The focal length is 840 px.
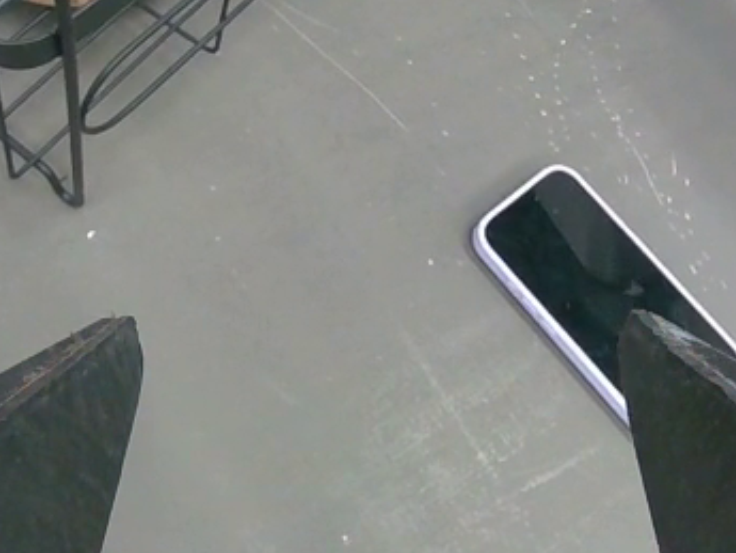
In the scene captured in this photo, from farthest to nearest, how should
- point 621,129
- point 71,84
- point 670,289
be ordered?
point 621,129 > point 670,289 > point 71,84

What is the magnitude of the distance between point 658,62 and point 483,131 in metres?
0.135

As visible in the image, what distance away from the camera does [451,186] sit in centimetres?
45.0

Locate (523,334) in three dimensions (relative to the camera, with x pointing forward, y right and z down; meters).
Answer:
(0.429, 0.080, 0.029)

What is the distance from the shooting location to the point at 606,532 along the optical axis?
403 millimetres

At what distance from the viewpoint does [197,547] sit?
1.189 ft

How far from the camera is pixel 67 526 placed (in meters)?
0.119

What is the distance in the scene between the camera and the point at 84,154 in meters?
0.411

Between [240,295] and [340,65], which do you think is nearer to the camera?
[240,295]

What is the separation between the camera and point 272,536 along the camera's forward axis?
371 millimetres

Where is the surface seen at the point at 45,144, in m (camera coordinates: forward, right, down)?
(0.407, -0.159, -0.065)

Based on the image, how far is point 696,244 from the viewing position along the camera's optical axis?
472 millimetres

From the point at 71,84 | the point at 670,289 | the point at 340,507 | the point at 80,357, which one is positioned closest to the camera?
the point at 80,357

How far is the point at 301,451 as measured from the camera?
1.266 ft

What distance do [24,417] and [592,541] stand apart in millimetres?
349

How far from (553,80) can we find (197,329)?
0.256 meters

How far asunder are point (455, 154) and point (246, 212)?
12.1cm

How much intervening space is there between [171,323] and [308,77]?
6.14 inches

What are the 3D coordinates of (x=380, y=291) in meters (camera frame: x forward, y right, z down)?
(0.420, 0.006, 0.007)

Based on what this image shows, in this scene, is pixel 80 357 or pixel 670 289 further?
pixel 670 289

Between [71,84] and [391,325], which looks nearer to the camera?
[71,84]

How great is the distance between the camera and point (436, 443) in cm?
40.1

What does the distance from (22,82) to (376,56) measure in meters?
0.189
